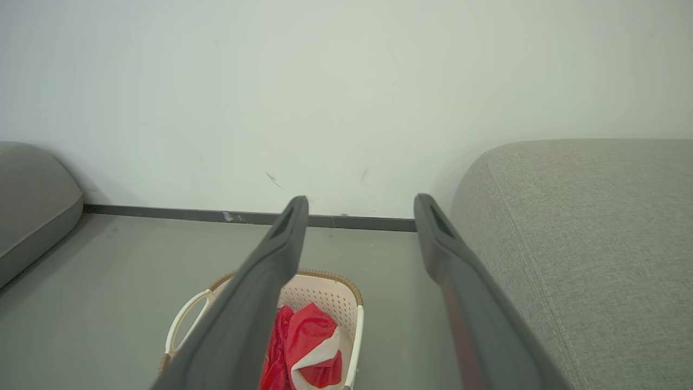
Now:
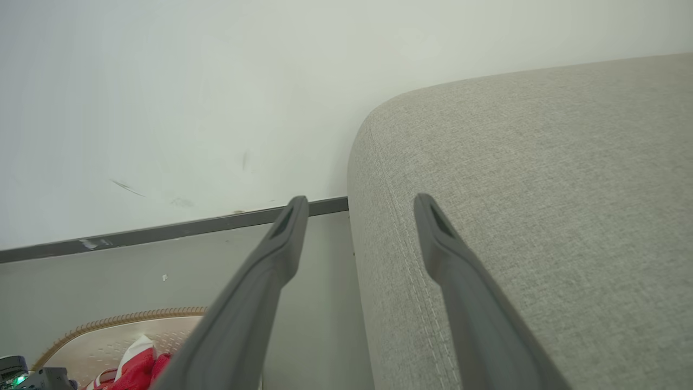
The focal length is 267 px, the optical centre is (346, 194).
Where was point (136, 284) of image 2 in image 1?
hidden
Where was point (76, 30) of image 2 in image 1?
[286, 69]
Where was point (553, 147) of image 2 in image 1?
[637, 196]
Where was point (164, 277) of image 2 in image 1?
hidden
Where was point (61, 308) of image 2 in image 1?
[203, 259]
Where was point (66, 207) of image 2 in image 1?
[225, 186]
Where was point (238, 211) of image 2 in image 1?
[344, 214]
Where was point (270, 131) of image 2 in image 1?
[391, 155]
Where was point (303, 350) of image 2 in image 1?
[388, 335]
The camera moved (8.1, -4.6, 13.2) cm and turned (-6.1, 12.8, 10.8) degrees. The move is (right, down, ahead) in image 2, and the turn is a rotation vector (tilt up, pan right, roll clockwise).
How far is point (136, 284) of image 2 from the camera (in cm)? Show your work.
In image 1: hidden, so can't triangulate
Depth ≈ 57.4 cm
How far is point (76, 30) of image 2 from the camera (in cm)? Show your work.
In image 1: (286, 69)
Lens distortion: too large to triangulate
Depth ≈ 34.1 cm
